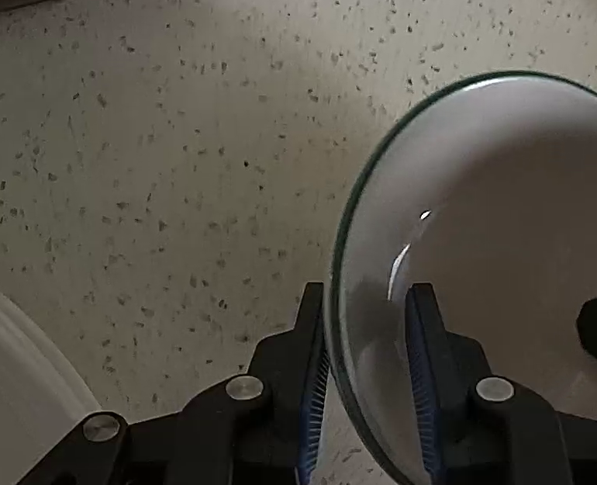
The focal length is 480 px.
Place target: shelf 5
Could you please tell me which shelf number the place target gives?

The place target gives shelf 5.

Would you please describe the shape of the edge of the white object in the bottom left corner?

Its visible edge is curved, like part of a circle.

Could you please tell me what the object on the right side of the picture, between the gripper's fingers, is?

A white bowl with a dark green rim.

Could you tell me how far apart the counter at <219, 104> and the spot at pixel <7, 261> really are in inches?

3.2 inches

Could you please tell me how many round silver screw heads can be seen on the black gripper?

Three silver screw heads.

